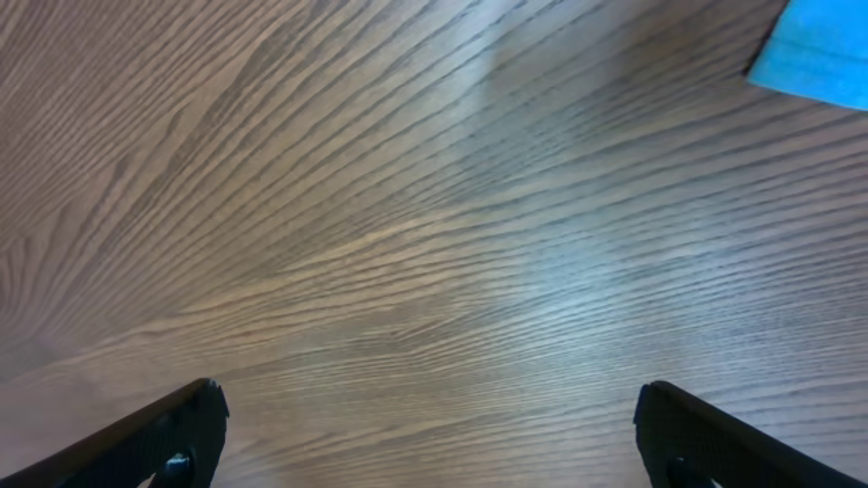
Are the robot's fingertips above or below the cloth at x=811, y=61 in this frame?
below
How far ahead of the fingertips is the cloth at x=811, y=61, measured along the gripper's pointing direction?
106 mm
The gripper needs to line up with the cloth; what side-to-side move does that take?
right by 142 mm
